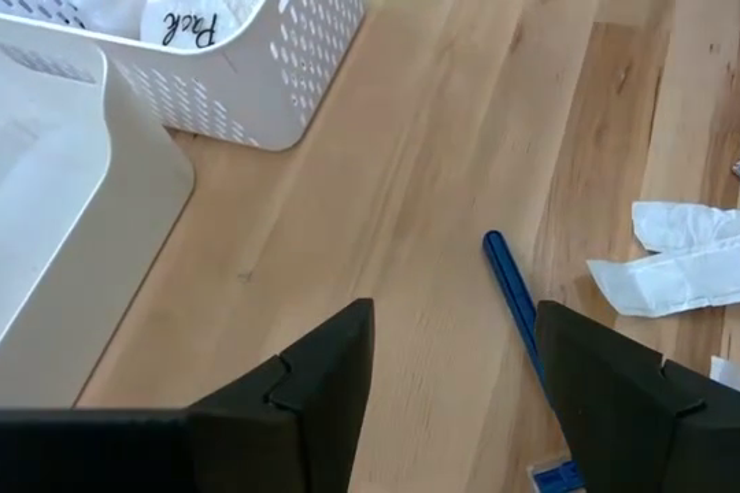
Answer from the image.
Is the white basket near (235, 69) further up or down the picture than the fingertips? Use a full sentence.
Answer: The white basket near (235, 69) is further up in the picture.
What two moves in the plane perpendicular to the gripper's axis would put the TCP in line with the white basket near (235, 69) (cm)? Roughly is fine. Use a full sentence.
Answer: The alignment correction needed for the white basket near (235, 69) in the tool frame is 9 centimetres to the left and 6 centimetres up.
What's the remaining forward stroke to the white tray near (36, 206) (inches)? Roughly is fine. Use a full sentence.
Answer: The gripper's remaining advance to be level with the white tray near (36, 206) is 6 inches.
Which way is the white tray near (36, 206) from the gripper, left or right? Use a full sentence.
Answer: With respect to the fingers, the white tray near (36, 206) is located on the left.
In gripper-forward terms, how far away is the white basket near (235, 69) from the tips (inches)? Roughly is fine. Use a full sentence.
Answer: The axial distance from the jaws to the white basket near (235, 69) is 4 inches.
